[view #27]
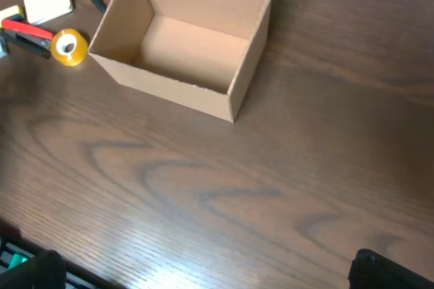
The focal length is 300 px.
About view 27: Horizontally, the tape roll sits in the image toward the left.
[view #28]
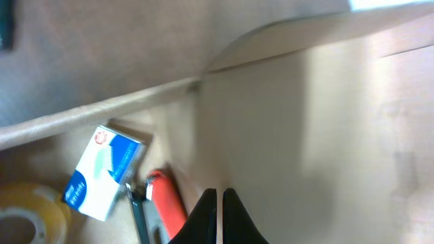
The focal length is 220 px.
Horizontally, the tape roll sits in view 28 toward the left.
